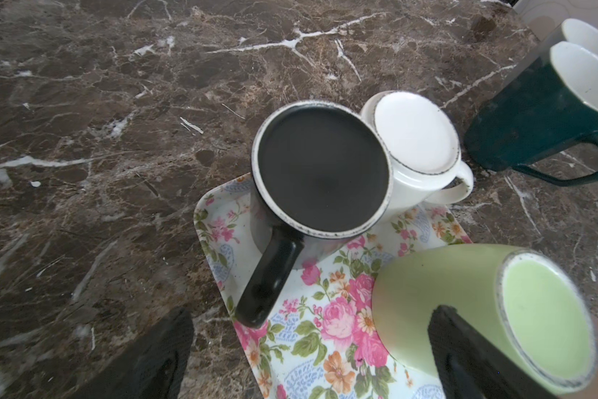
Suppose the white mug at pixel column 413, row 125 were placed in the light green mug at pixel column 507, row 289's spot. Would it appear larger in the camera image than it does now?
yes
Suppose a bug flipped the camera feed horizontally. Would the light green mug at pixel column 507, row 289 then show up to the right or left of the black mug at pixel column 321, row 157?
left
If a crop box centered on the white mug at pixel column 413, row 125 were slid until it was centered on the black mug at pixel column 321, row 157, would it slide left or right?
left
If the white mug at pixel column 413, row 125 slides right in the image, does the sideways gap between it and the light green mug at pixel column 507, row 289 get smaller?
yes
